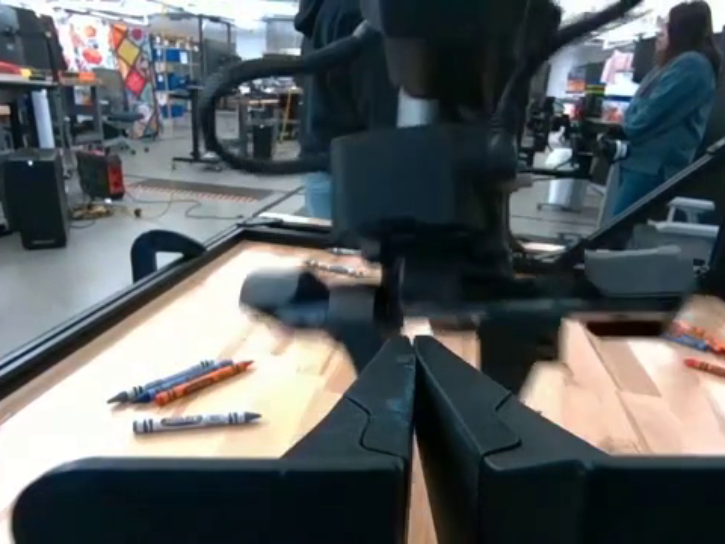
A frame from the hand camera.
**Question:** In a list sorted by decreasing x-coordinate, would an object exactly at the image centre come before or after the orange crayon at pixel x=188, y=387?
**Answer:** before

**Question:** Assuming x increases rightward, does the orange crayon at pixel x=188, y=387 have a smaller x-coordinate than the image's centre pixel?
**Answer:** yes

